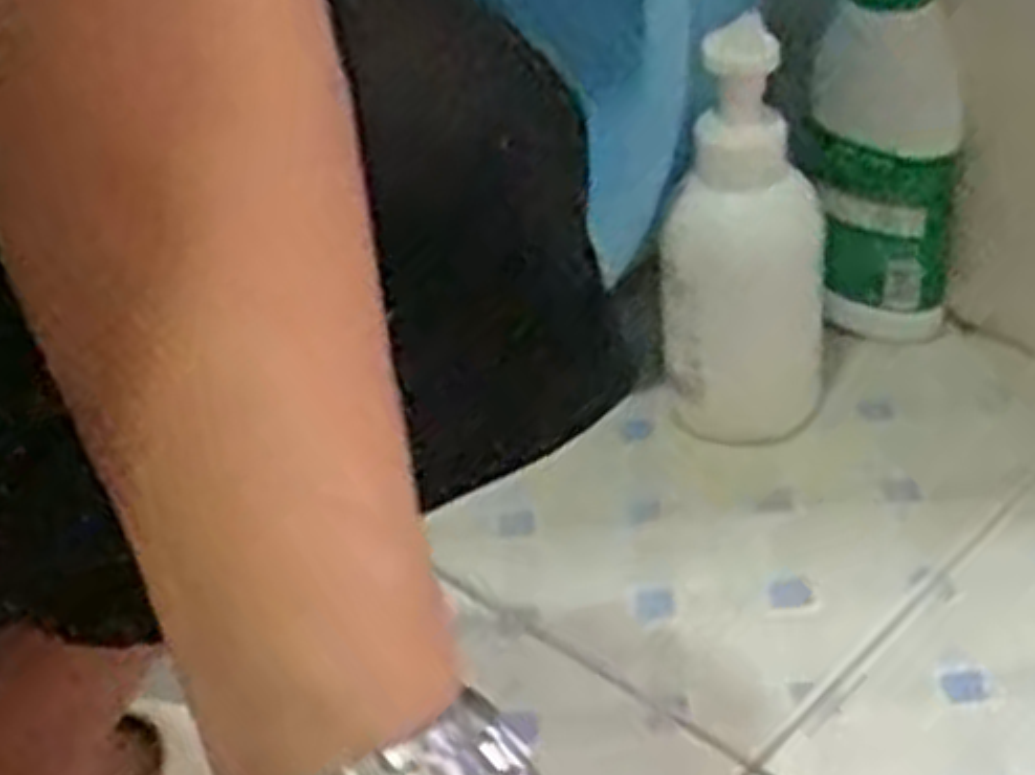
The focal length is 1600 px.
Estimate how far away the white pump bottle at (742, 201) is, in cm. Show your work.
Endpoints: (742, 14), (742, 445)
True span ≈ 22.9 cm
Span in the image = 445 - 14 = 431 px
Distance from the camera = focal length * true span / span in the image = 1600 * 22.9 / 431 = 85.0 cm
